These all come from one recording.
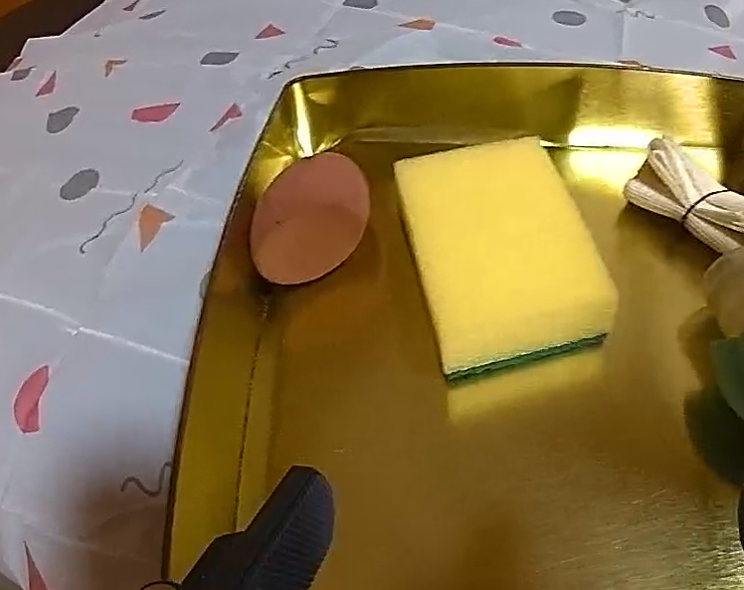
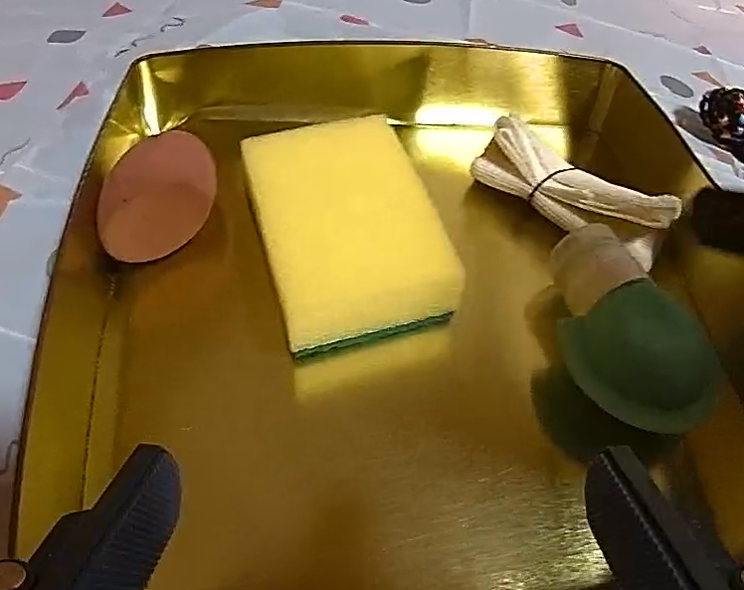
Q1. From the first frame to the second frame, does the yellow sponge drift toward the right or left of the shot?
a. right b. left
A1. b

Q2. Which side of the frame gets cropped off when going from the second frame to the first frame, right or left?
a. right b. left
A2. a

